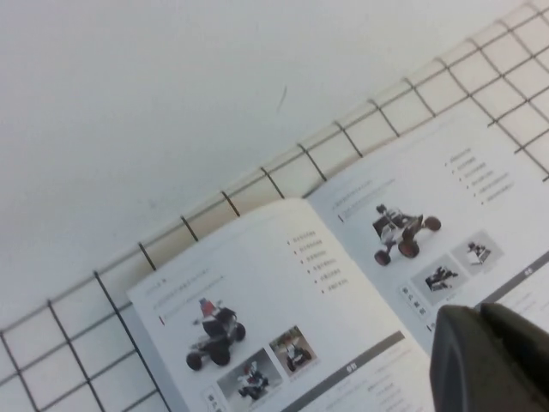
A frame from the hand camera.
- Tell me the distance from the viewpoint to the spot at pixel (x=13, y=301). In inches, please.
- about 19.0 in
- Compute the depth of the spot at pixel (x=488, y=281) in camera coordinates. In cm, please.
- about 50.2 cm
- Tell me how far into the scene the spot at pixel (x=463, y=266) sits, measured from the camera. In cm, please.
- about 50.8 cm
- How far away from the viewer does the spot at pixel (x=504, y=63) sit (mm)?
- about 618 mm
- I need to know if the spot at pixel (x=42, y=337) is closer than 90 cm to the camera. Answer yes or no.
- yes
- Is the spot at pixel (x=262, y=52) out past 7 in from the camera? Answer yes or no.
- yes
